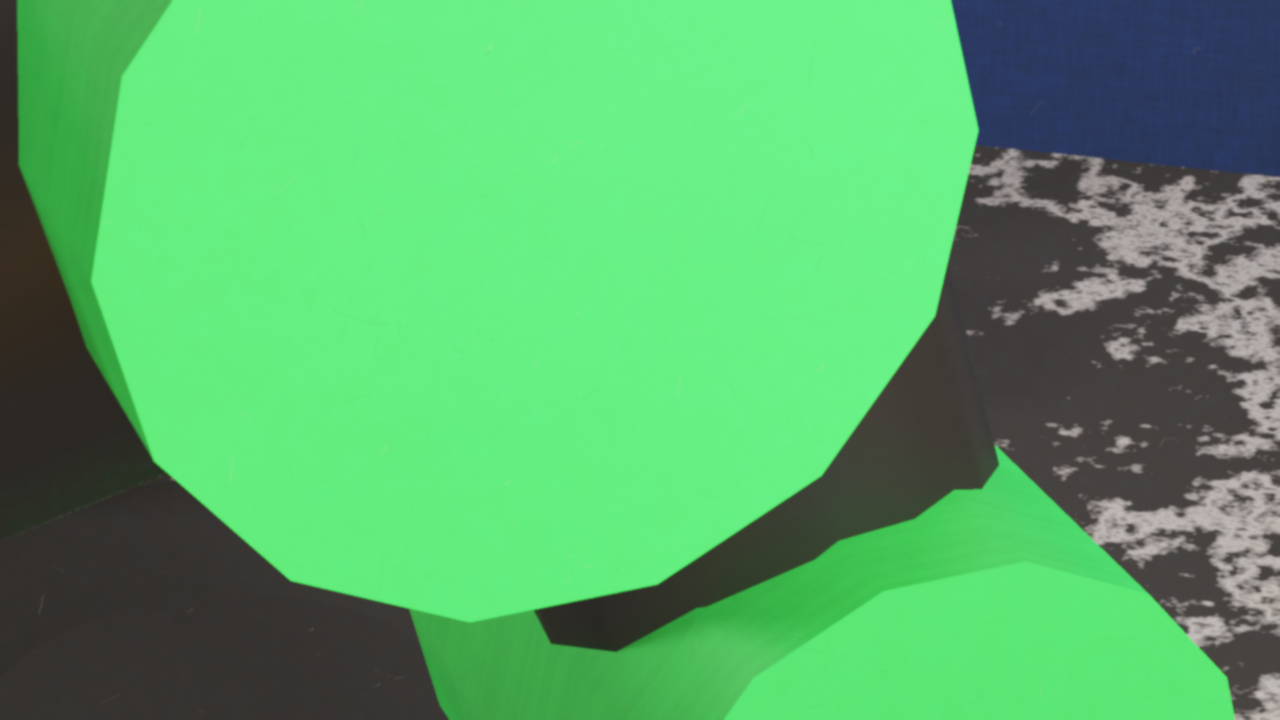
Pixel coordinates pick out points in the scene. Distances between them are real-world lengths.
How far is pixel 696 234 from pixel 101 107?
0.070m

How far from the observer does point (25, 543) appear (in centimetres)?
101.8

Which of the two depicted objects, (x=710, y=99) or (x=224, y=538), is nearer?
(x=710, y=99)

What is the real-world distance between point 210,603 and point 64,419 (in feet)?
1.805

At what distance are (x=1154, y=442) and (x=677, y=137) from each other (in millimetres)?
660

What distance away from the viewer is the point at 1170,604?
1000 millimetres

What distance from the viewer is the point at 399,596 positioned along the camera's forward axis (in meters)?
0.447

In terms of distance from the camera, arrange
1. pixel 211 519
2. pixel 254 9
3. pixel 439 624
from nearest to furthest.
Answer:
pixel 254 9, pixel 439 624, pixel 211 519

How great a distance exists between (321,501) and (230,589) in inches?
22.80

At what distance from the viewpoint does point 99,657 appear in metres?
0.984

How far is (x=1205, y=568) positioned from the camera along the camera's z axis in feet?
3.334

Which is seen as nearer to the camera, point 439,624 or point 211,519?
point 439,624

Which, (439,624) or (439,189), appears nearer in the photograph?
(439,189)

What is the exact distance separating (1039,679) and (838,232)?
165 mm

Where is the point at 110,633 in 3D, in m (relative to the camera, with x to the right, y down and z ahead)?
(-0.134, 0.069, 0.995)

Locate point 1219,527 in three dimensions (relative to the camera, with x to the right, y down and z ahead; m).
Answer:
(0.152, 0.044, 1.036)

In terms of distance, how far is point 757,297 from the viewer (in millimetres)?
448

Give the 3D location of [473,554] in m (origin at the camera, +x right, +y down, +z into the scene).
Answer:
(-0.019, 0.022, 0.449)

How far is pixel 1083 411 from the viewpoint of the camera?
3.603 ft

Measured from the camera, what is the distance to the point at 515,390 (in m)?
0.442

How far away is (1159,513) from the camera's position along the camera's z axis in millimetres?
1044

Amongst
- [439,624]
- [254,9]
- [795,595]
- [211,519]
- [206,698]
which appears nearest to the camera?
[254,9]

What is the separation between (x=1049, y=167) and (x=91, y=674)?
408 millimetres
